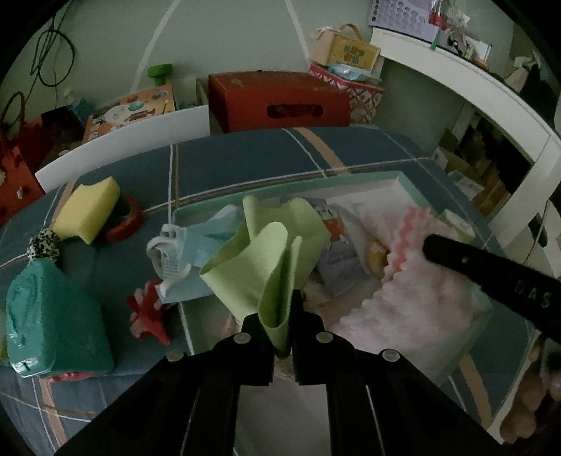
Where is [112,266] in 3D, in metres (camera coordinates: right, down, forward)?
(-0.169, 0.025, 0.170)

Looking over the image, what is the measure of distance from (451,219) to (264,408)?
0.239 m

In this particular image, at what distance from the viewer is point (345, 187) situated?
0.803 ft

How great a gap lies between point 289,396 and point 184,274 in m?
0.115

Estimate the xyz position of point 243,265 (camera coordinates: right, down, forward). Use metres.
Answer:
(-0.022, 0.015, 0.134)

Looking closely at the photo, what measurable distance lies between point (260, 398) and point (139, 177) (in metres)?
0.296

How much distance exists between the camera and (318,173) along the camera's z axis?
28.0cm

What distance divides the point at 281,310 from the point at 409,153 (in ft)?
1.435

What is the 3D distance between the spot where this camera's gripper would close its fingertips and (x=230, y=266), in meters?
0.036

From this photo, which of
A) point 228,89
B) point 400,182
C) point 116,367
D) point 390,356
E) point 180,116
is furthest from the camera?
point 228,89

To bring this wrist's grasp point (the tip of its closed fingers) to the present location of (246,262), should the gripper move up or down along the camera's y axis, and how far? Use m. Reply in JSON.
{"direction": "up", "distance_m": 0.022}

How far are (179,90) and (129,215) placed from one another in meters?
0.513

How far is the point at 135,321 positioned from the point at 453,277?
0.752 ft

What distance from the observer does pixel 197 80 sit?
467mm

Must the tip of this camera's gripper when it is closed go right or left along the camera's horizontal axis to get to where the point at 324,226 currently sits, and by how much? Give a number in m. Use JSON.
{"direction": "right", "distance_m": 0.036}

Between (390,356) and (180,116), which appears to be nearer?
(390,356)

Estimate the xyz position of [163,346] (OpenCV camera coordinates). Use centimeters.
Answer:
(-9.2, 8.4, 14.0)

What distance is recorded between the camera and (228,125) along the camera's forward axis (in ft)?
1.295

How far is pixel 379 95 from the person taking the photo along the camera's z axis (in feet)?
1.750

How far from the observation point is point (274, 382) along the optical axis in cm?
13.5

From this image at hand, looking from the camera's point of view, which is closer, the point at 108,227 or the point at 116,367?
the point at 116,367

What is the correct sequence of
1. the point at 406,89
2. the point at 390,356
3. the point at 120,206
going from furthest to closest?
the point at 406,89, the point at 120,206, the point at 390,356

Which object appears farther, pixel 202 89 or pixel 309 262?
pixel 202 89

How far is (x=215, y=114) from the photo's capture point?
17.97 inches

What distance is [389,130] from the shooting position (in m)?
0.919

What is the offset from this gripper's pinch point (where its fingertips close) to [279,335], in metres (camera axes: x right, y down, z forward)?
(0.000, 0.004, -0.047)

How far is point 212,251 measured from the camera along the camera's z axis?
0.140 meters
